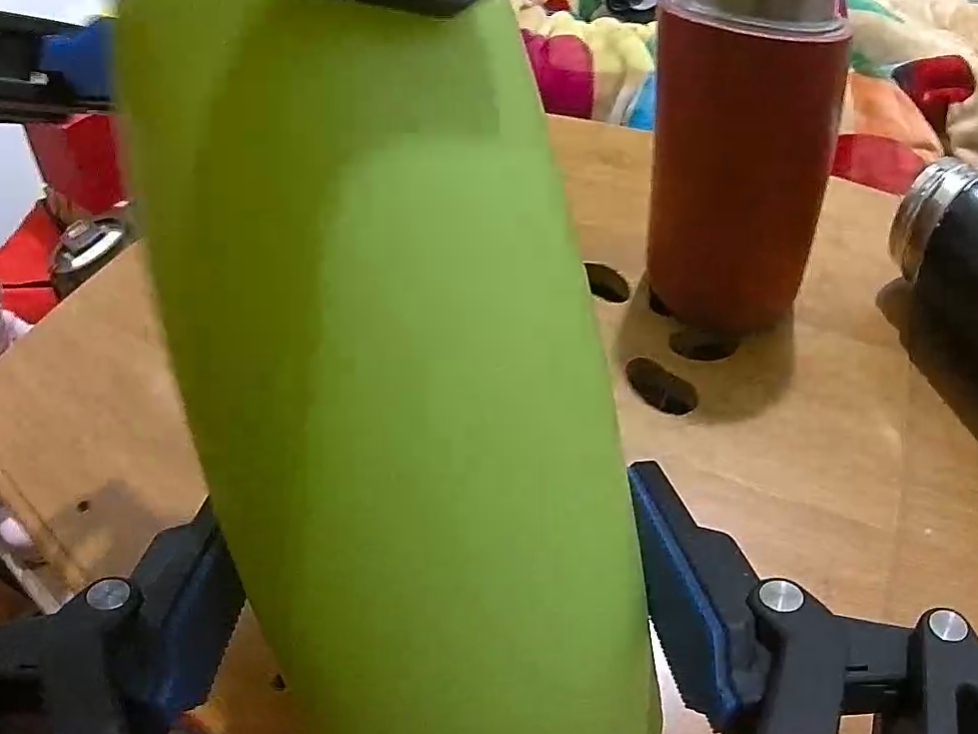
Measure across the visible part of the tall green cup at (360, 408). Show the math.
Real size ~ 5.8 cm
Edges: (197, 446), (601, 353)
Size in pixels = sqrt((601 - 197)**2 + (446 - 353)**2) = 415 px
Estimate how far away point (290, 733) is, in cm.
12.3
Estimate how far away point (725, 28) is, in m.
0.13
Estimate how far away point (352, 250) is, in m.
0.07
